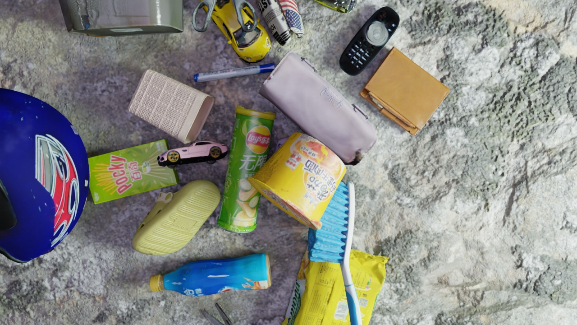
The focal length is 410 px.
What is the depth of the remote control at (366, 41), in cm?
73.5
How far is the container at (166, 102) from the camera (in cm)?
70.9
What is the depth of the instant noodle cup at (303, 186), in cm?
67.2
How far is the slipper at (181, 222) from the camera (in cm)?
74.1
